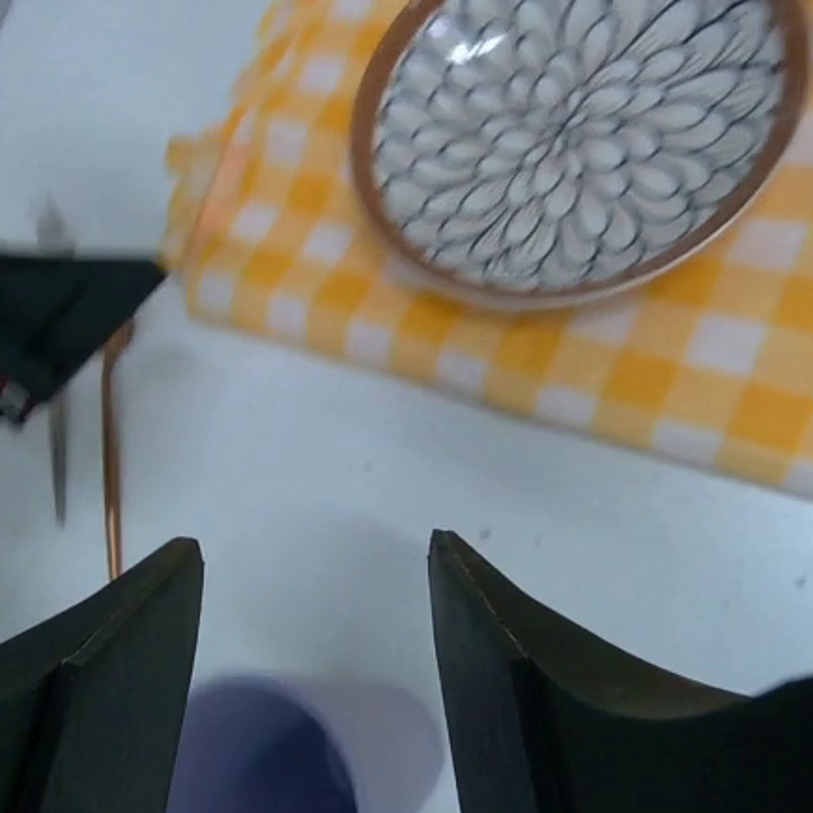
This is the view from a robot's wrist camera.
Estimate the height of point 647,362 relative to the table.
It's 2cm up.
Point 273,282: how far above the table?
Its height is 2cm.
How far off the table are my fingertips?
The tips are 21cm up.
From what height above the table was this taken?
The camera is at 35cm.
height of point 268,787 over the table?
Its height is 6cm.
